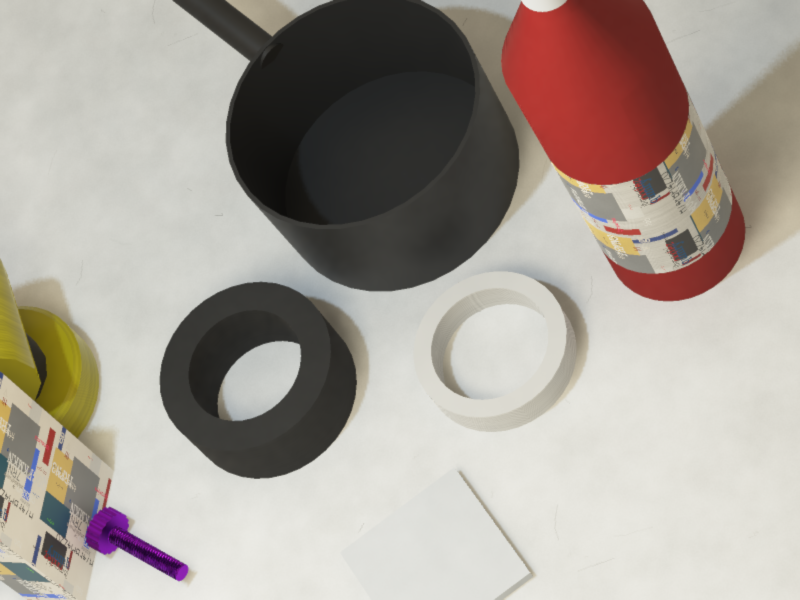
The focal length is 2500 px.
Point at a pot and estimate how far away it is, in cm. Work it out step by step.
Location: (368, 138)
Edges: (230, 165), (486, 76)
Apparent size = sqrt((486 - 230)**2 + (165 - 76)**2) = 271 px
Physical size ~ 17.2 cm
Distance = focal length * physical size / apparent size = 2500 * 17.2 / 271 = 158.7 cm
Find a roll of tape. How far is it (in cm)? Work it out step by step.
Location: (220, 348)
Edges: (191, 312), (327, 448)
Apparent size = sqrt((327 - 191)**2 + (448 - 312)**2) = 192 px
Physical size ~ 12.5 cm
Distance = focal length * physical size / apparent size = 2500 * 12.5 / 192 = 162.8 cm
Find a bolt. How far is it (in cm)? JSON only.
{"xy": [117, 535], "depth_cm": 157.9}
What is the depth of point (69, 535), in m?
1.568
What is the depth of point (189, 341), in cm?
159.0
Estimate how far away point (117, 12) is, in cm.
179.0
